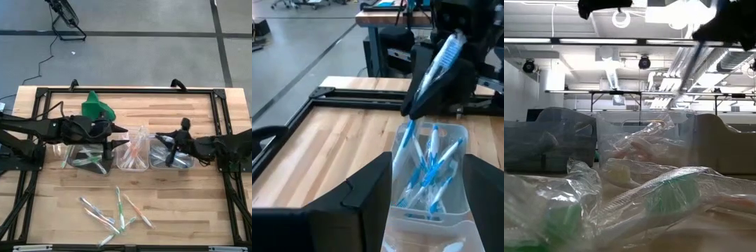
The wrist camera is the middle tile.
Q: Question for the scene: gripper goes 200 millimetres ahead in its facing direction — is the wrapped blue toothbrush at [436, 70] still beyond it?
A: no
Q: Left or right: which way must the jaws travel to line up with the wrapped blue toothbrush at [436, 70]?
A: right
